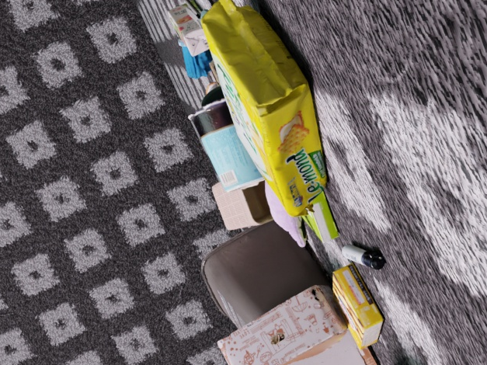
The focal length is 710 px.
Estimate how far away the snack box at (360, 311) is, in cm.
97.9
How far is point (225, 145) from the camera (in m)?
0.93
